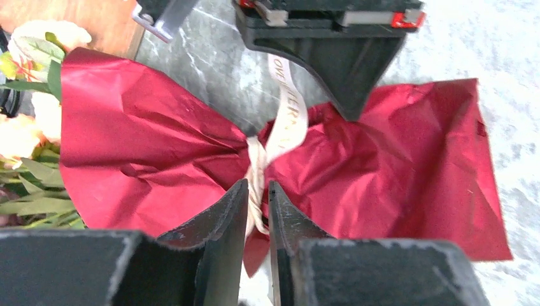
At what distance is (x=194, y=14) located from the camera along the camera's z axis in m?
0.295

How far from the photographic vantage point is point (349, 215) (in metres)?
0.188

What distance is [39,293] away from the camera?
0.098ft

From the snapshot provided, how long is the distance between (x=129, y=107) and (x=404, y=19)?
0.204 m

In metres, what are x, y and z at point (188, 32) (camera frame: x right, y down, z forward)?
(-0.087, -0.131, 0.294)

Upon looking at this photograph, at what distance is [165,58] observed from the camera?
11.63 inches

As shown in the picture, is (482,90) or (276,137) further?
(482,90)

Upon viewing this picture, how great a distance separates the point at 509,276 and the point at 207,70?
33.2 cm

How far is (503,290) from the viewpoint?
0.229m

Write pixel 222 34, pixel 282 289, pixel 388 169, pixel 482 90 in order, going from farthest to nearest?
pixel 222 34
pixel 482 90
pixel 388 169
pixel 282 289

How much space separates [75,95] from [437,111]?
279 millimetres

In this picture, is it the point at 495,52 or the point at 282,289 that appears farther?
the point at 495,52

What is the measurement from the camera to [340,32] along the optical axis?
150 millimetres

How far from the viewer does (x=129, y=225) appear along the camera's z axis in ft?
0.679

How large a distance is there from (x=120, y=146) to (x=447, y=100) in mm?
249

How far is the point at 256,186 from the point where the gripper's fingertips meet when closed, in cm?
4.8

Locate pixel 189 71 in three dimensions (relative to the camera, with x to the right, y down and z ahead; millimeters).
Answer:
(-84, -88, 290)

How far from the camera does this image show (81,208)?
0.655ft

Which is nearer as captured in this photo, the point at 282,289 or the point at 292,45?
the point at 282,289

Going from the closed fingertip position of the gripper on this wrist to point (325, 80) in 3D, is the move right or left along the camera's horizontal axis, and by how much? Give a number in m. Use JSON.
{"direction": "right", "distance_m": 0.043}

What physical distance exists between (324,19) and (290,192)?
0.384 ft

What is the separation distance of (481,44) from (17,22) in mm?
491

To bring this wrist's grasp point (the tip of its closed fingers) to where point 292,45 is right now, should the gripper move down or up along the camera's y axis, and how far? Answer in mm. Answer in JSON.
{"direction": "up", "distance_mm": 81}

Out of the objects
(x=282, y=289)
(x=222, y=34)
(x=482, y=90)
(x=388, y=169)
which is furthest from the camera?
(x=222, y=34)

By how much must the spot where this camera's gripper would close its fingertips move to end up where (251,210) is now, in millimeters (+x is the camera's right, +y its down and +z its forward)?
(-7, 22, 47)

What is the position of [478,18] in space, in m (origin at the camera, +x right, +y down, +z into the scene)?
(0.194, -0.126, 0.251)

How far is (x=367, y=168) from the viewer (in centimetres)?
19.1
